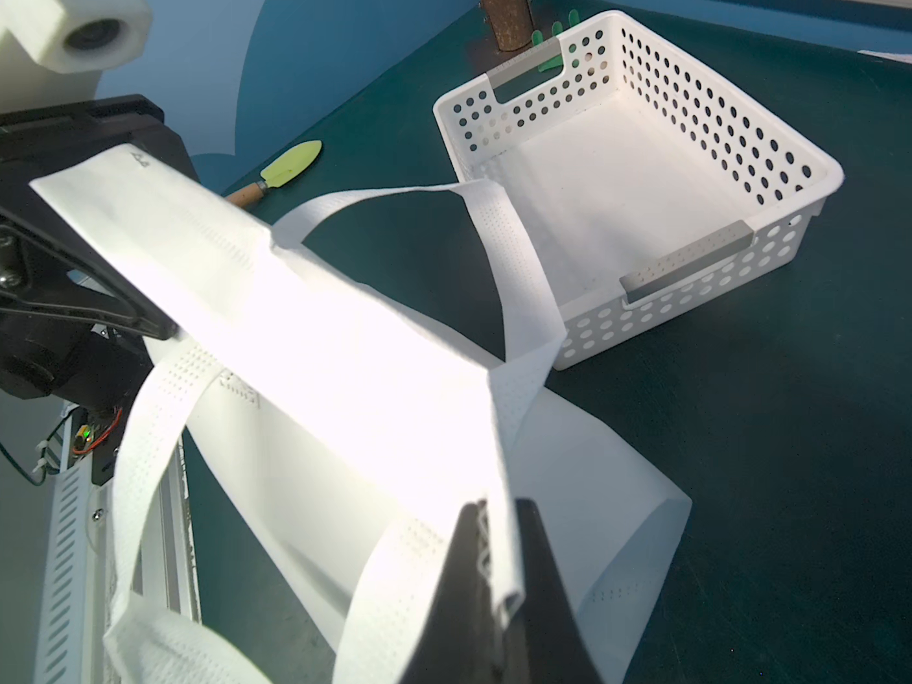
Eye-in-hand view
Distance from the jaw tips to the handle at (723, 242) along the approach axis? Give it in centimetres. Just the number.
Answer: 18.2
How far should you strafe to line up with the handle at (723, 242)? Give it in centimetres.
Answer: right: 14.4
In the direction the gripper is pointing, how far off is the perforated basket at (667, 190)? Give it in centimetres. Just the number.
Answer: 33.3
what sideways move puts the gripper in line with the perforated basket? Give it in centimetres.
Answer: right: 16.9
